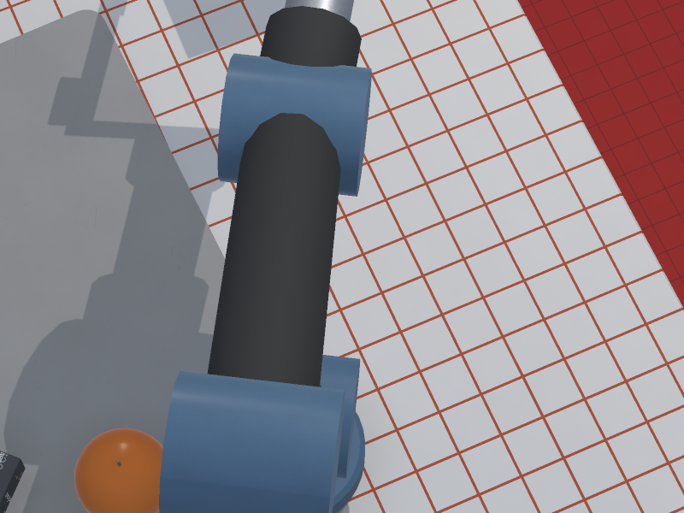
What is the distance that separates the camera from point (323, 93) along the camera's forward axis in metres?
1.241

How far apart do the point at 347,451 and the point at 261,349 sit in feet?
0.800

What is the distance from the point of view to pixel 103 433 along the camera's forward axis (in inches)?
55.48

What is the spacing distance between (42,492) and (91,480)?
73mm

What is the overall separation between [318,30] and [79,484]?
37.1 centimetres

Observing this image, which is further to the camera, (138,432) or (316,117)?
(138,432)

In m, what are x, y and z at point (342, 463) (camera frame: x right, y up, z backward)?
(0.000, -0.137, -1.317)

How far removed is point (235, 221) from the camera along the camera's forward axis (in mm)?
1185

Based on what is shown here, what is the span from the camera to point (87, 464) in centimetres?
139.1

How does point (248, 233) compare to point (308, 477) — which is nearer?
point (308, 477)

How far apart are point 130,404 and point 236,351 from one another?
396 millimetres

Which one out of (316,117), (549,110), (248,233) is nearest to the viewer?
(248,233)

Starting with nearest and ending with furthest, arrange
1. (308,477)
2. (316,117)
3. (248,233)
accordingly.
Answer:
(308,477) → (248,233) → (316,117)

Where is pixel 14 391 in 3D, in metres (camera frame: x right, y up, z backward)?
(-0.242, -0.100, -1.471)

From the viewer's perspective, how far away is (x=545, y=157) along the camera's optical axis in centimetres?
154.7

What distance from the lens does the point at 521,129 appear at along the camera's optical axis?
155.6 cm

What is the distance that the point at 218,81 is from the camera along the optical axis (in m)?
1.570

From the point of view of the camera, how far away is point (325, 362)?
4.368 feet

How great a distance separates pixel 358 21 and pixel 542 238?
0.769ft

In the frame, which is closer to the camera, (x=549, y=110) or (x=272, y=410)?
(x=272, y=410)

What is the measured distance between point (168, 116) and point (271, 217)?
413mm

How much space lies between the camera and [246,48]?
1.581m

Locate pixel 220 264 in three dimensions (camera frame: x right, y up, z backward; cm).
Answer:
(-9.3, -0.6, -151.0)
